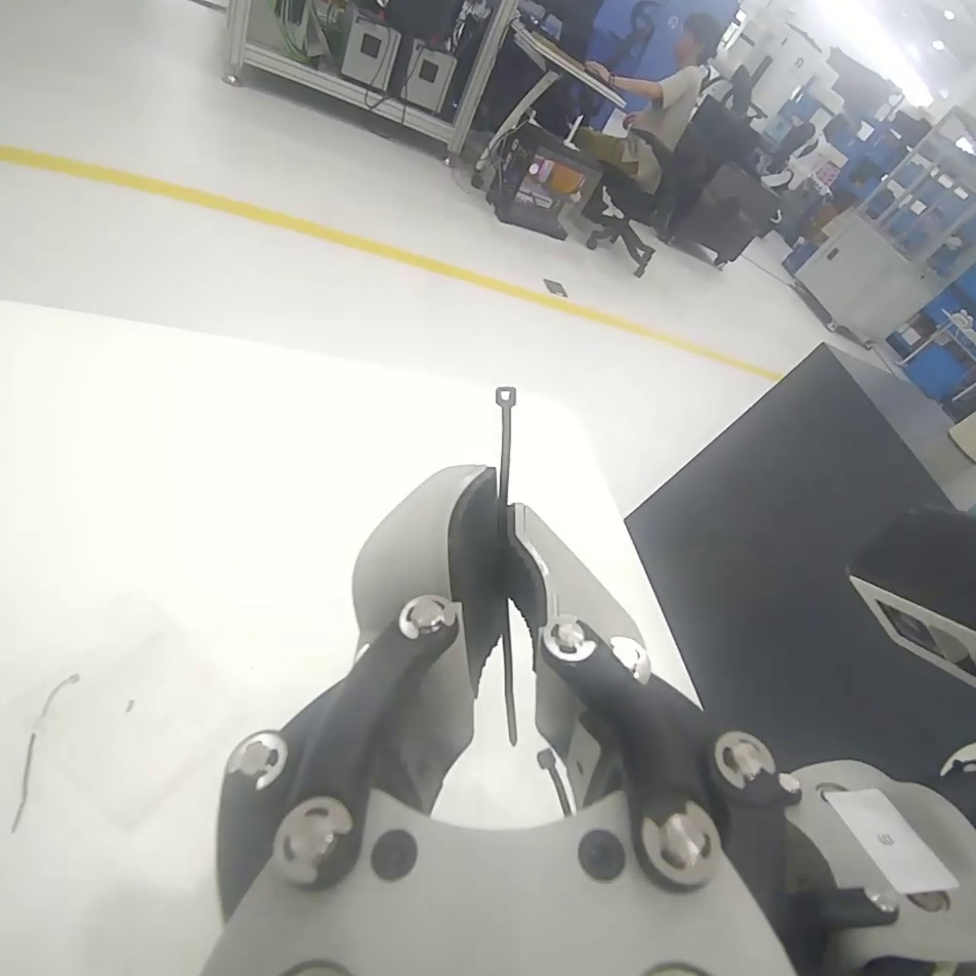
Question: Teleop here, how wide is the small box @ (368,43) so I can set the jaws in m? Leave out the unit.
Answer: 0.25

Question: Depth to the small box @ (368,43), please. Report lengths in m. Leave out the unit.
Answer: 2.27

